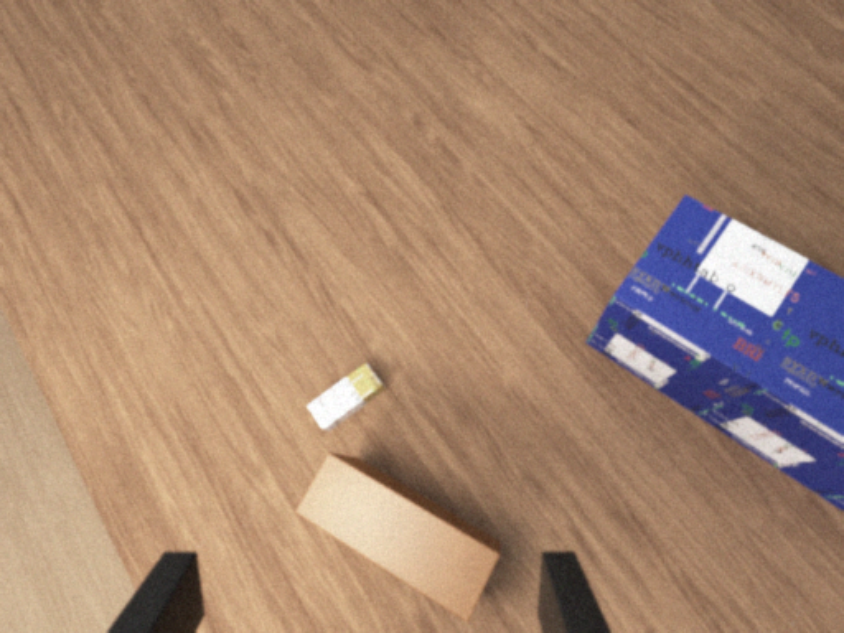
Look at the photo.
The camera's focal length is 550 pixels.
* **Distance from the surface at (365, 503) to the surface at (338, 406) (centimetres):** 11 centimeters
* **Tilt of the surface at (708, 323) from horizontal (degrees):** 0 deg
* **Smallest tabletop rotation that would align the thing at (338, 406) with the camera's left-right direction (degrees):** 36 deg
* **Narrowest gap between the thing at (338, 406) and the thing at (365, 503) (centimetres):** 3 centimeters
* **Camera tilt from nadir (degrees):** 19 deg
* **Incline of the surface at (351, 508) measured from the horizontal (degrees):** 0 deg
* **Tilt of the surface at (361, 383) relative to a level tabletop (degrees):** 0 deg
